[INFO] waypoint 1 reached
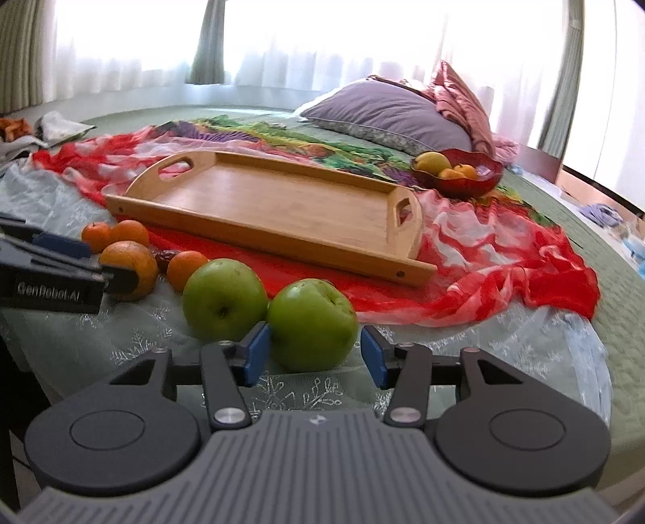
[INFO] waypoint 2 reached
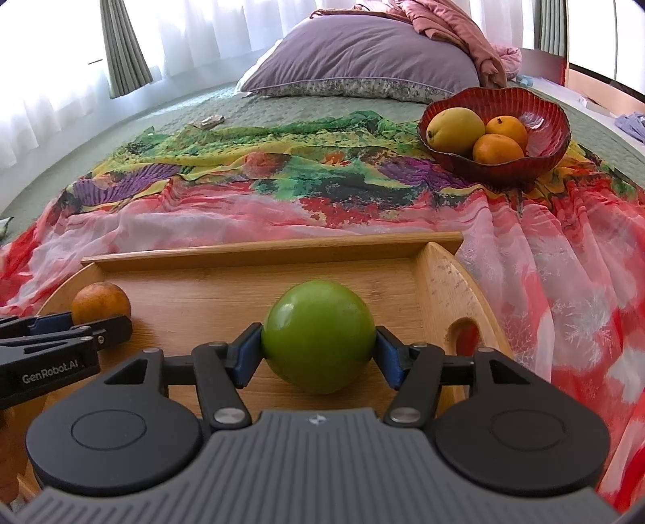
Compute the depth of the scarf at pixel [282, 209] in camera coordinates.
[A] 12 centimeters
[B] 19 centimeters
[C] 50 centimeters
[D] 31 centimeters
D
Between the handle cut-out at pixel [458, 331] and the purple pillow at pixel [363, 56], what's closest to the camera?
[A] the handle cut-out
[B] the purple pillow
A
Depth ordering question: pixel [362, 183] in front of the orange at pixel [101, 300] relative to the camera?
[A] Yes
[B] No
B
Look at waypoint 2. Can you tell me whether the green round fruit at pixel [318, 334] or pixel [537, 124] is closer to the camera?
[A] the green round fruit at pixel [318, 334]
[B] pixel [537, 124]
A
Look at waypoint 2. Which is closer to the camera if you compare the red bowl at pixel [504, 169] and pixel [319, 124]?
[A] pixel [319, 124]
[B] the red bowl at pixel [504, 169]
B
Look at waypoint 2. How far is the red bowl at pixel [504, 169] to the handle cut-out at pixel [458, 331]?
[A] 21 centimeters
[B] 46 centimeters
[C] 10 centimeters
A
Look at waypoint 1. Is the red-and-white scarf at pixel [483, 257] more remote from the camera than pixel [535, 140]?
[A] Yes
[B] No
B
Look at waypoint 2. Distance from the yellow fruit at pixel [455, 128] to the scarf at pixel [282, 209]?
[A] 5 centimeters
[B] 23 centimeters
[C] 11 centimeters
B
